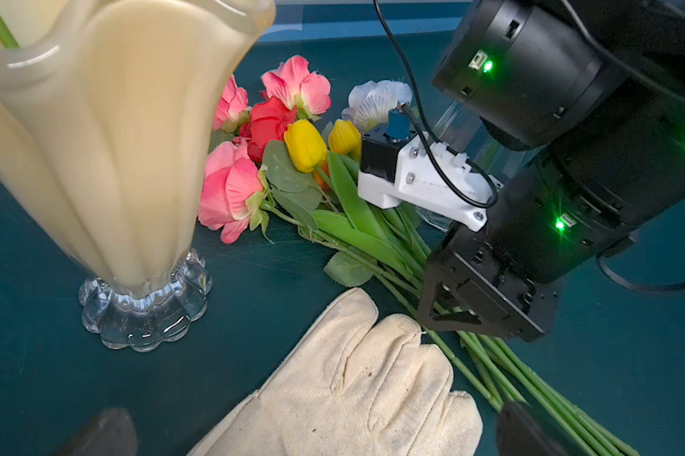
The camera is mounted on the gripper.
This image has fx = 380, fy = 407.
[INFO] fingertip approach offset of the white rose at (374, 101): 34.7 centimetres.
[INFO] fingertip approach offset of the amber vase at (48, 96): 3.9 centimetres.
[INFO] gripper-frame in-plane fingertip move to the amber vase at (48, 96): 7.2 centimetres left, 6.4 centimetres up.
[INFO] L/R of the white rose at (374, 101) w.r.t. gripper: Right.
